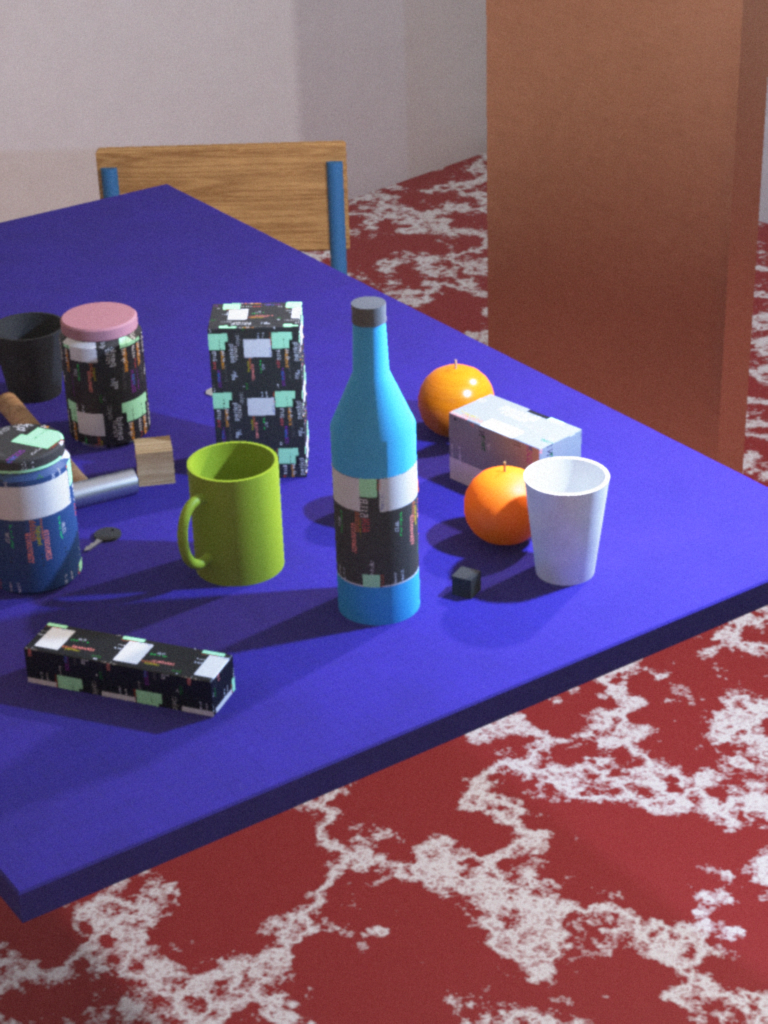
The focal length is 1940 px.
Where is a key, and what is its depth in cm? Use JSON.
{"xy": [104, 537], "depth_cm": 193.7}
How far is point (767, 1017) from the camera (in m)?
2.590
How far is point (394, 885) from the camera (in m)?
2.858
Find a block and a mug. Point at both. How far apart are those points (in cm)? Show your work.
Block: pixel (154, 461), depth ≈ 203.0 cm
Mug: pixel (233, 514), depth ≈ 181.3 cm
Offset across the image ≈ 11.4 cm
Depth offset = 203.0 − 181.3 = 21.7 cm
Total distance = √(offset across the image² + depth offset²) = √(11.4² + 21.7²) = 24.5 cm
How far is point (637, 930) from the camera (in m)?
2.753
